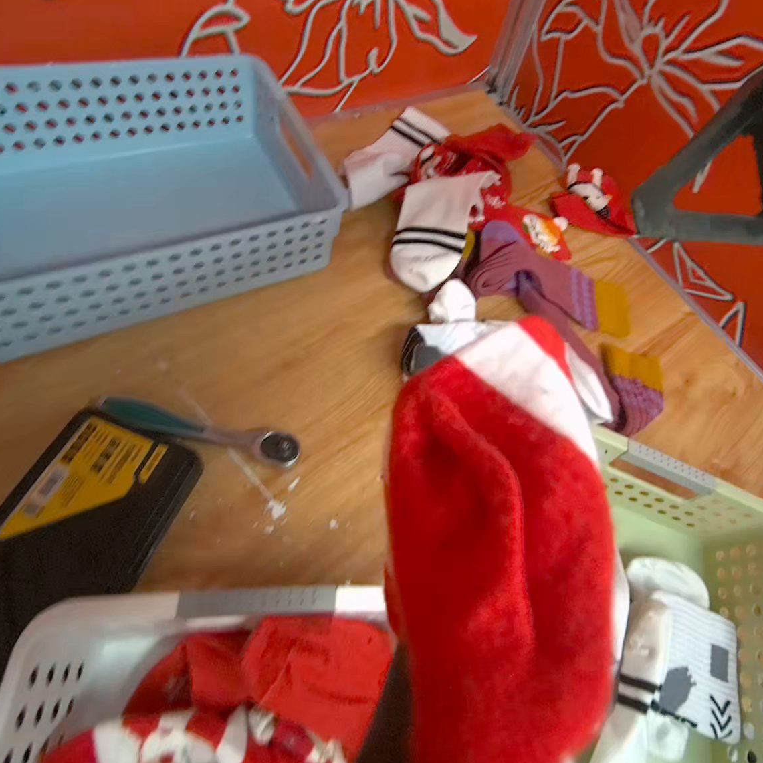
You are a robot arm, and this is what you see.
The real-world distance between the white basket seen at x=85, y=651 and the white sock seen at x=442, y=200 is approximately 41.7 cm.
The camera sees the white sock seen at x=442, y=200 at a depth of 45.3 cm.
The estimate for the length of the white sock seen at x=442, y=200 is 11.7 cm.
The camera is separated from the white basket seen at x=85, y=651 by 25.3 cm.
